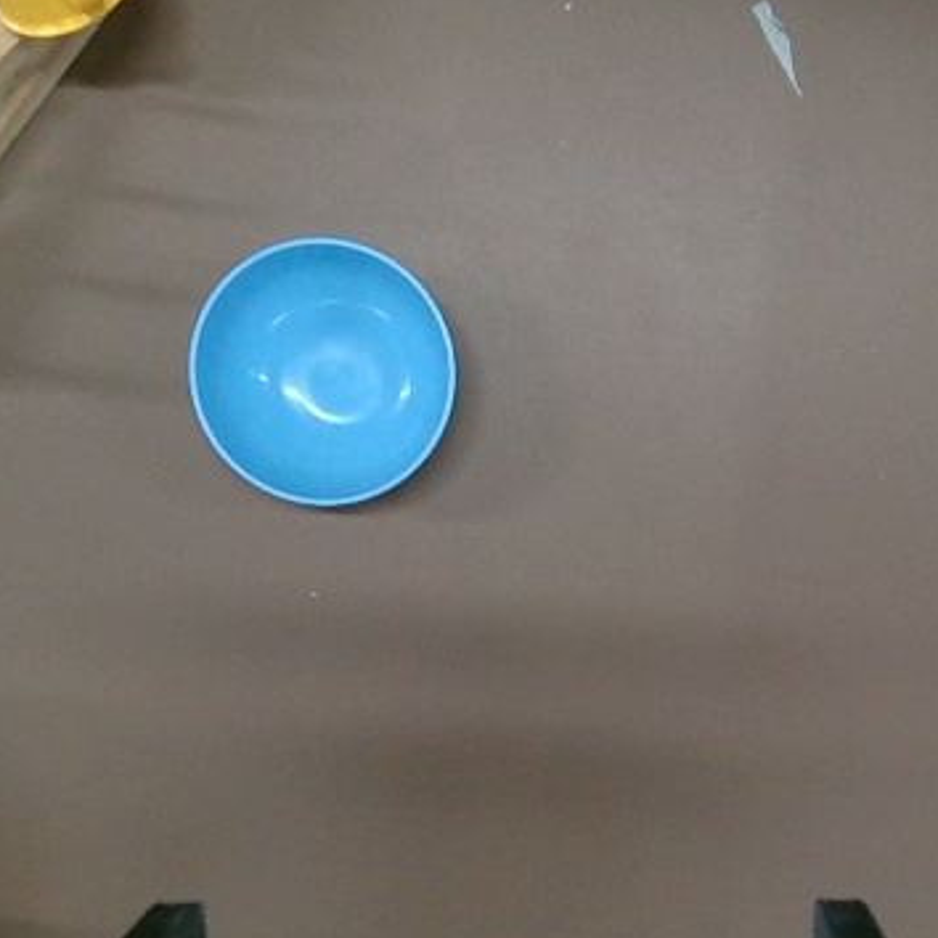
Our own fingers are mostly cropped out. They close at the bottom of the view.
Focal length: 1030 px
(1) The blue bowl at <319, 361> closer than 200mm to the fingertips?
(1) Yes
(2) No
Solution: (2) No
